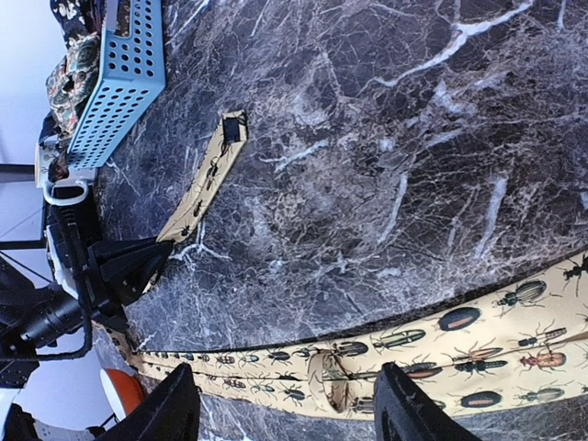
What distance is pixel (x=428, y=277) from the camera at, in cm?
15.6
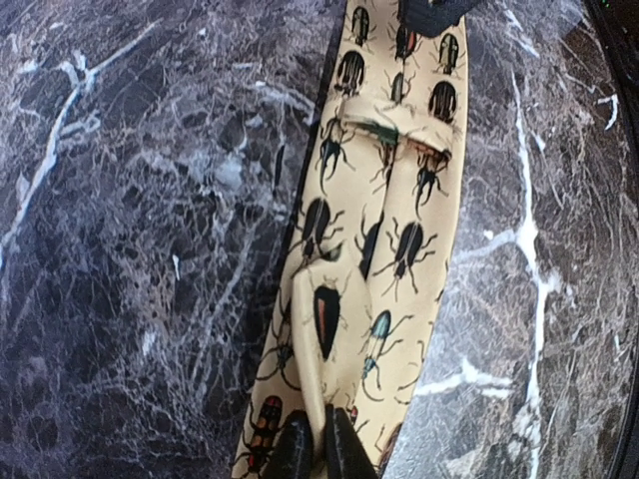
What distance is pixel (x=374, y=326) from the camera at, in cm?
11.6
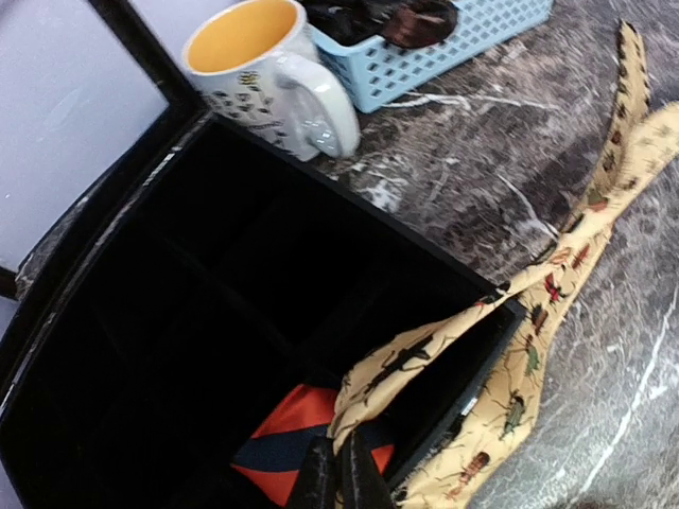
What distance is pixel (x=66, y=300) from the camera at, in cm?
21.7
